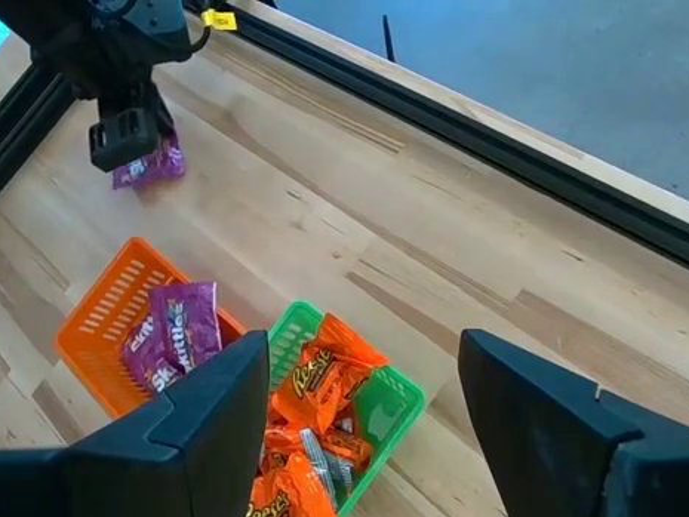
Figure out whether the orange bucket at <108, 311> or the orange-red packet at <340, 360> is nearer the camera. The orange-red packet is closer.
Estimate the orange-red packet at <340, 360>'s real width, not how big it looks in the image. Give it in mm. The orange-red packet at <340, 360>: about 45 millimeters.
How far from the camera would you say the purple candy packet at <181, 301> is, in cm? Approximately 36.9 centimeters.
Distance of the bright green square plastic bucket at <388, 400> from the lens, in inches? That's 13.5 inches.
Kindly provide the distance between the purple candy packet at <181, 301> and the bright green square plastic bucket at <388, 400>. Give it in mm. Looks like 172 millimeters.
